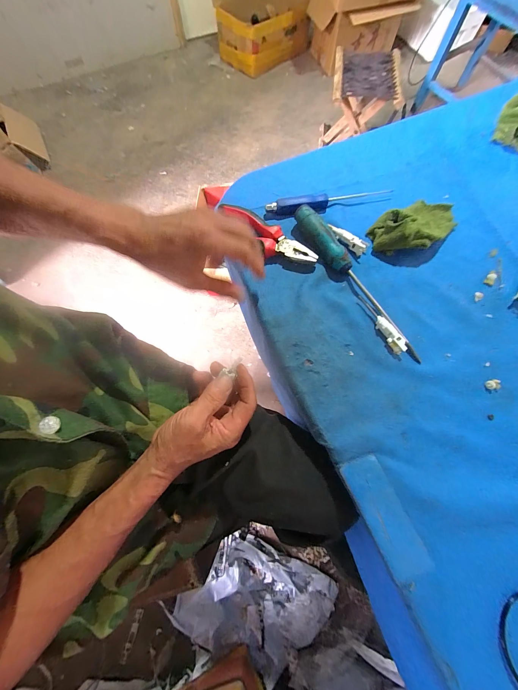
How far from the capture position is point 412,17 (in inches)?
53.37

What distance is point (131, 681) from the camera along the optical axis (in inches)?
27.17

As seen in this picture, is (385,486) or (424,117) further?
(424,117)

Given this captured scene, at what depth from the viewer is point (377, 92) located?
3.423ft

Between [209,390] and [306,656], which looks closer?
[209,390]

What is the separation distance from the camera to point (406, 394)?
311 millimetres

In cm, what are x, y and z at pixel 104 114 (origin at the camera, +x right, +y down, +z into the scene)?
(-84.0, -125.2, 143.5)

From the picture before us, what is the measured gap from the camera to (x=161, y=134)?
141.3cm

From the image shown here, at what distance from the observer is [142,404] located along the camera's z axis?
33.1 centimetres

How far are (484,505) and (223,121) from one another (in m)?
1.863

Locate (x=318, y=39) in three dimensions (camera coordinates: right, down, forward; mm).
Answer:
(323, -1654, 1427)

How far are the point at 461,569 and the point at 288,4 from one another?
2451mm

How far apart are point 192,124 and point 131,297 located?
3.562ft

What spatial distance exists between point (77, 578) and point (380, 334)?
0.400 meters

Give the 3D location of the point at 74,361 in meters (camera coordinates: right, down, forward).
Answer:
(-0.220, 0.020, 0.315)

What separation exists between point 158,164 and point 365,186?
4.394ft

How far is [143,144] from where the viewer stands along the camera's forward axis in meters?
1.410

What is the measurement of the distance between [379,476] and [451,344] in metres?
0.185

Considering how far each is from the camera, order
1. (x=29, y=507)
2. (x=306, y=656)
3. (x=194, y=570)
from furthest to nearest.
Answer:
(x=306, y=656) > (x=194, y=570) > (x=29, y=507)

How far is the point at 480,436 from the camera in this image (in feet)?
0.966

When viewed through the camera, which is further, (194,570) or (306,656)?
(306,656)

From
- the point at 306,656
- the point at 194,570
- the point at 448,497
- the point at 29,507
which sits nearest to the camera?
the point at 29,507

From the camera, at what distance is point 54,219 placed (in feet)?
0.889
